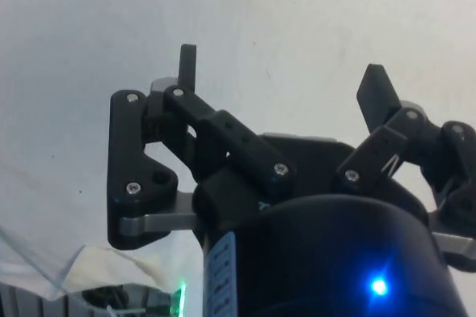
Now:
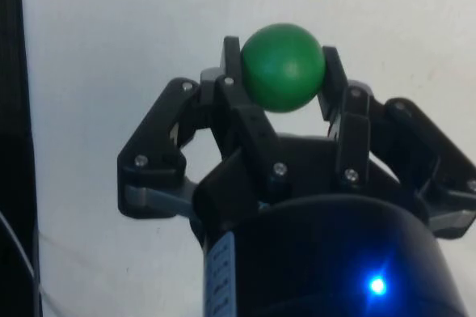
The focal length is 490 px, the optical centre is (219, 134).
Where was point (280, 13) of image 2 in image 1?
out of view
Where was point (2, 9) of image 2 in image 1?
out of view
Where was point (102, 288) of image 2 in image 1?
[53, 212]
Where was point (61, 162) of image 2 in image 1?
out of view
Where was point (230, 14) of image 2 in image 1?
out of view
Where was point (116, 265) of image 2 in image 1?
[66, 188]
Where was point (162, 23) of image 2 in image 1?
out of view
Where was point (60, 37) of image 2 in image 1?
out of view
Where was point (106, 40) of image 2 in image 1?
out of view
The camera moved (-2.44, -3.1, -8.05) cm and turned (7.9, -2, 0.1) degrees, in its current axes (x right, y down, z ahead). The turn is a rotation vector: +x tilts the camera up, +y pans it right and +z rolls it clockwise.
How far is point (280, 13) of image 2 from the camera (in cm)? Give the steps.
Same point in image 1: out of view, so can't triangulate
Depth ~ 46.3 cm
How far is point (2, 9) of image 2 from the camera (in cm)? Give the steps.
Same point in image 1: out of view, so can't triangulate
Depth ~ 133.8 cm
